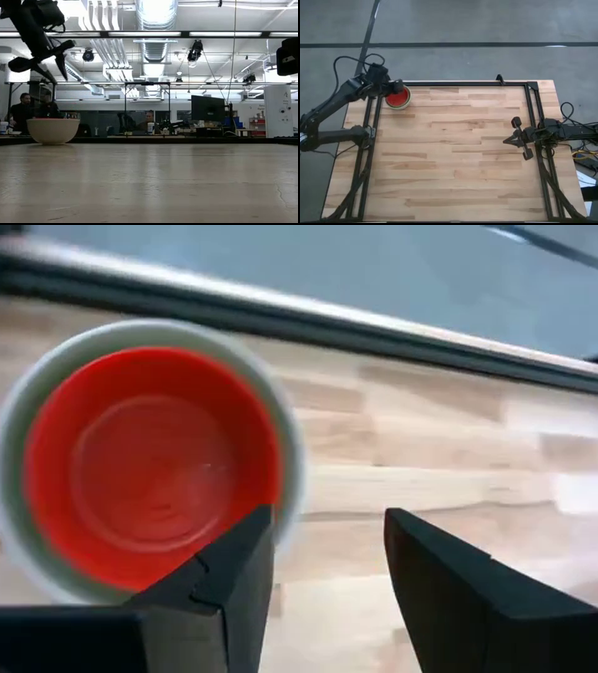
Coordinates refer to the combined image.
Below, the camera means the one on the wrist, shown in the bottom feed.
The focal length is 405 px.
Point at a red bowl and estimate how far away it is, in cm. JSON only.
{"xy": [147, 468], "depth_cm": 25.1}
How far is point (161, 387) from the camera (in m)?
0.249
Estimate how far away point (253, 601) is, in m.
0.079
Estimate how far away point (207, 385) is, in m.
0.243
